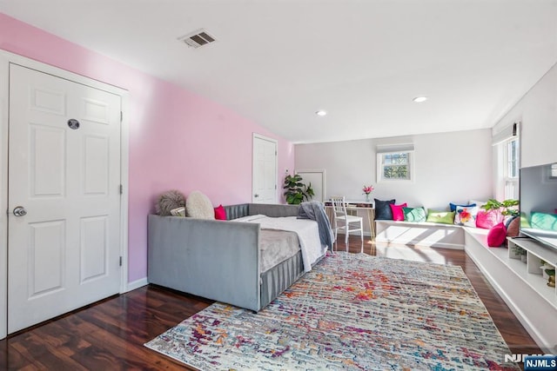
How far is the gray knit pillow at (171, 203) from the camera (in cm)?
274.0
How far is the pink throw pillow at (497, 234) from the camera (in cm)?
281.4
